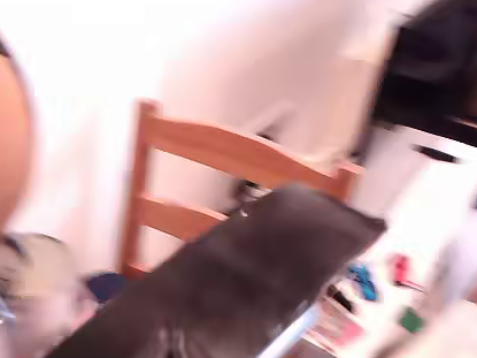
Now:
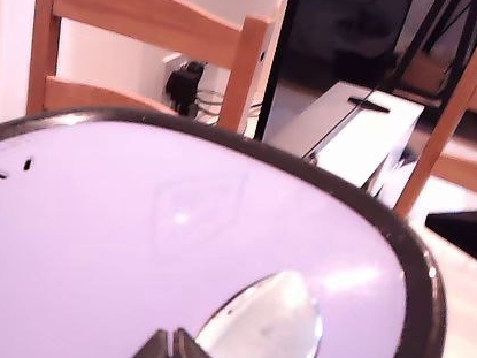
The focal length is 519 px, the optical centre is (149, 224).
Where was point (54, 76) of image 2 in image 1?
[144, 194]
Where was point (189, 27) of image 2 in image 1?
[277, 167]
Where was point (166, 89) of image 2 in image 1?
hidden
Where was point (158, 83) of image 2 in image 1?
hidden
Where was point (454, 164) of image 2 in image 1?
out of view
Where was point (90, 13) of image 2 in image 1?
[181, 145]
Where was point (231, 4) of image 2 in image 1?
[296, 73]
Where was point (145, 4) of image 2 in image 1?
[235, 144]
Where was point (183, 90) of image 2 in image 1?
hidden
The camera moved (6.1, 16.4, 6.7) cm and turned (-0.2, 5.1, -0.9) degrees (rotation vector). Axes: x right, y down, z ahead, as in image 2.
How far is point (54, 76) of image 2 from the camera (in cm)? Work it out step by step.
Same point in image 1: (144, 194)
Lens distortion: small
With the camera's turn undone = (144, 194) rotated by (0.2, -5.1, 0.9) degrees = (98, 192)
Disparity in y = 192 − 76 = 116 px
Pixels from centre = 192 − 224 = -32 px
Depth = (focal length × move down − pixels from centre × move ahead) ÷ disparity = (519 × 16.4 − (-32) × 6.7) ÷ 116 = (8511.6 − (-214.4)) ÷ 116 = 8726 ÷ 116 = 75.2 cm
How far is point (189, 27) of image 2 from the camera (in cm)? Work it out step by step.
Same point in image 1: (277, 167)
Lens distortion: small
With the camera's turn undone = (277, 167) rotated by (0.2, -5.1, 0.9) degrees = (230, 168)
Disparity in y = 168 − 27 = 141 px
Pixels from centre = 168 − 224 = -56 px
Depth = (focal length × move down − pixels from centre × move ahead) ÷ disparity = (519 × 16.4 − (-56) × 6.7) ÷ 141 = (8511.6 − (-375.2)) ÷ 141 = 8886.8 ÷ 141 = 63.0 cm
